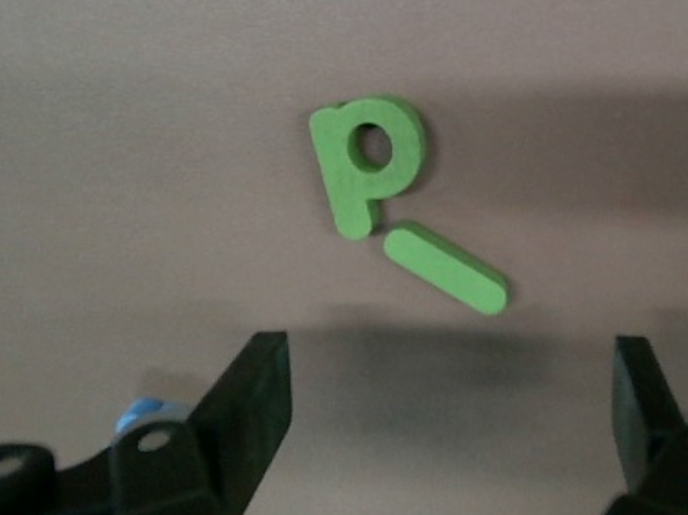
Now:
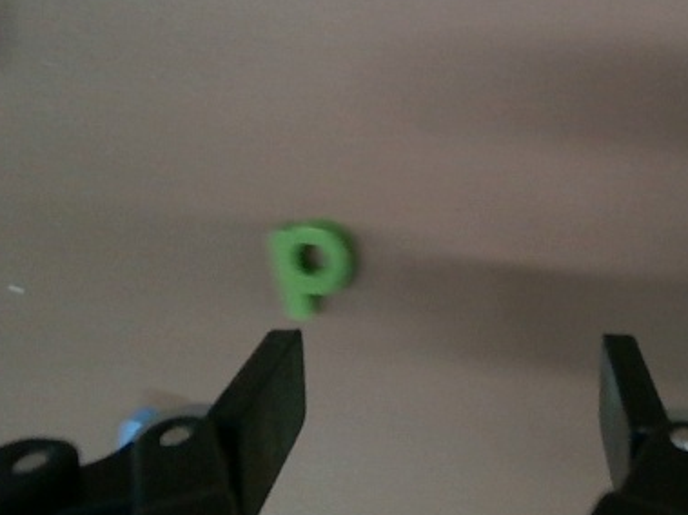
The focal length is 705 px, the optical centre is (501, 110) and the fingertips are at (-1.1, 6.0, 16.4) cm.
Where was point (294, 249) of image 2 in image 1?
[349, 132]
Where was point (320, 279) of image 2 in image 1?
[384, 175]
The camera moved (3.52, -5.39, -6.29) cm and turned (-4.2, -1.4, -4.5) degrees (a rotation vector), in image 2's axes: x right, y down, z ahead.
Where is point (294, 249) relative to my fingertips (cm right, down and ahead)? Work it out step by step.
Same point in image 1: (349, 132)
Lens distortion: small
With the camera's turn undone = (349, 132) rotated by (4.2, 1.4, 4.5) degrees = (368, 69)
Parallax in y = 69 - 249 = -180 px
Pixels from centre = 69 - 110 = -41 px
Depth = (focal length × move down - pixels from centre × move ahead) / parallax = (705 × (-5.39) - (-41) × (-6.29)) / (-180) = (-3799.95 - 257.89) / (-180) = -4057.84 / (-180) = 22.5 cm
Right of the camera = (x - centre x) × depth / focal length = (294 - 501) × 22.5 / 705 = -6.6 cm
Down from the camera = (y - centre y) × depth / focal length = (249 - 110) × 22.5 / 705 = 4.4 cm
Offset = (right, down, depth) - fingertips = (-6.6, 4.4, 22.5) - (-1.1, 6.0, 16.4) = (-5.5, -1.6, 6.1) cm
Between the fingers? no
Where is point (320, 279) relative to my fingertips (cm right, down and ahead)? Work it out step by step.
Same point in image 1: (384, 175)
Lens distortion: small
With the camera's turn undone = (384, 175) rotated by (4.2, 1.4, 4.5) degrees = (399, 114)
Parallax in y = 114 - 279 = -165 px
Pixels from centre = 114 - 110 = 4 px
Depth = (focal length × move down - pixels from centre × move ahead) / parallax = (705 × (-5.39) - 4 × (-6.29)) / (-165) = (-3799.95 - (-25.16)) / (-165) = -3774.79 / (-165) = 22.9 cm
Right of the camera = (x - centre x) × depth / focal length = (320 - 501) × 22.9 / 705 = -5.9 cm
Down from the camera = (y - centre y) × depth / focal length = (279 - 110) × 22.9 / 705 = 5.5 cm
Offset = (right, down, depth) - fingertips = (-5.9, 5.5, 22.9) - (-1.1, 6.0, 16.4) = (-4.8, -0.5, 6.5) cm
Between the fingers? no
